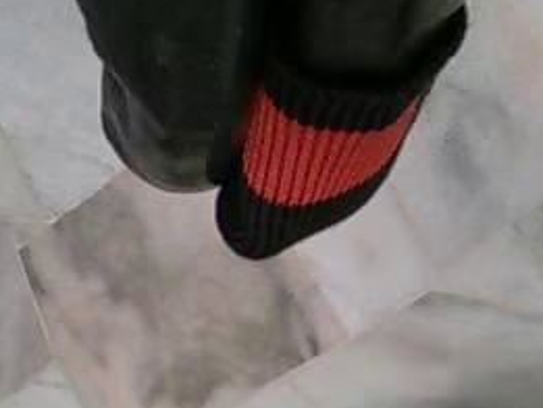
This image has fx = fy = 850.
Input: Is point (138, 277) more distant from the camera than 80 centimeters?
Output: Yes.
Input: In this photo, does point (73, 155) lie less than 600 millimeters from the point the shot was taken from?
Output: No.
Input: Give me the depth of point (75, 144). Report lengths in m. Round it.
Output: 0.98 meters or so.
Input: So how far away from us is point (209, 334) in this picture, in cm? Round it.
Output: That's 101 centimeters.
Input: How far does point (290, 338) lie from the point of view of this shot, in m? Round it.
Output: That's 0.96 meters.
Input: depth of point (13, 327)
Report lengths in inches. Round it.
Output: The camera is 43 inches from point (13, 327).
